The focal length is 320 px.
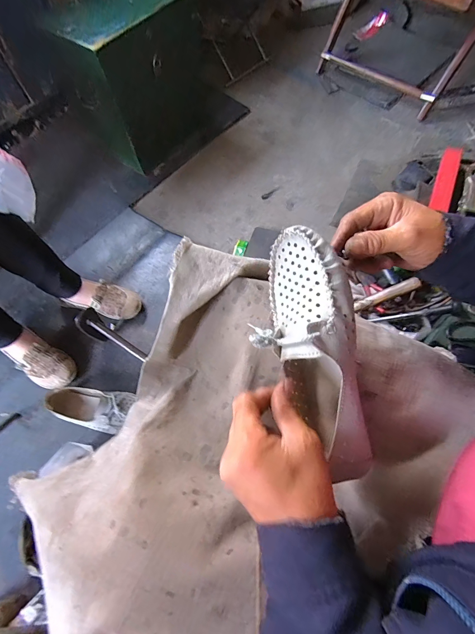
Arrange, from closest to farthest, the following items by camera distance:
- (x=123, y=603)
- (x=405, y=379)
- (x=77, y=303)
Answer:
(x=123, y=603) → (x=405, y=379) → (x=77, y=303)

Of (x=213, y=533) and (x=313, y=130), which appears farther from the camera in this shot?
(x=313, y=130)

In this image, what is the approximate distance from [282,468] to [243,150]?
1.11 metres

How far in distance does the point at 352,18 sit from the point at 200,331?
148.5cm

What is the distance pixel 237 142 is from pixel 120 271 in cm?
61.9

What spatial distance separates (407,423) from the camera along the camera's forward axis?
13.42 inches

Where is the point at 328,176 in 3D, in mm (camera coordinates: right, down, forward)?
(292, -450, 1019)

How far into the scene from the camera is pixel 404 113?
1.08 m

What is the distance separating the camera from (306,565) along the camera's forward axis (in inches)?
9.00

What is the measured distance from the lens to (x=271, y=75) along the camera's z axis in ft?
3.97

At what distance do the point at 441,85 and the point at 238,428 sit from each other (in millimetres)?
1269

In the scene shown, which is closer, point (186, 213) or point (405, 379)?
point (405, 379)

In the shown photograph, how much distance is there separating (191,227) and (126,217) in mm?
209

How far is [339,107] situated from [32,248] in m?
1.10

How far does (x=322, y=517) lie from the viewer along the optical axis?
9.04 inches

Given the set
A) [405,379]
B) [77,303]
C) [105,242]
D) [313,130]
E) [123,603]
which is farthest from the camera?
[313,130]

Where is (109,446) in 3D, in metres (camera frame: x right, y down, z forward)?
(-0.168, 0.170, 0.416)

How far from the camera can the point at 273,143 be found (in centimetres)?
109.1

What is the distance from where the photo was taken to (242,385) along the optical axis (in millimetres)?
363

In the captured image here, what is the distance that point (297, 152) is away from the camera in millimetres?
1057

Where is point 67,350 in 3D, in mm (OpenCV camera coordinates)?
(-414, 81, 774)

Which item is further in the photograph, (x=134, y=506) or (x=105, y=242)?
(x=105, y=242)

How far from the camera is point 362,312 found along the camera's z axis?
770mm
